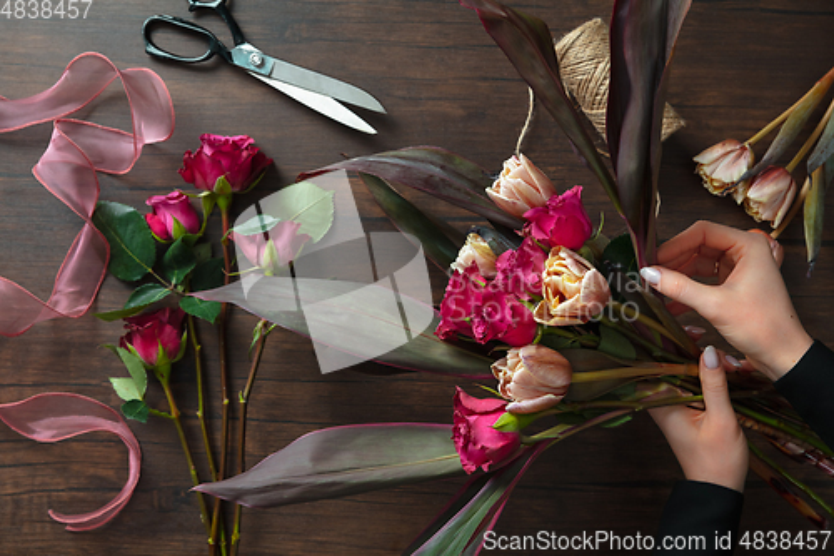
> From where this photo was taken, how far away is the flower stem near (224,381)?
Roughly 0.492 metres
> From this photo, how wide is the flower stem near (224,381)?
Roughly 0.005 metres
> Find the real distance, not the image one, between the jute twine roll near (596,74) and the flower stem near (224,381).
Roughly 0.363 metres
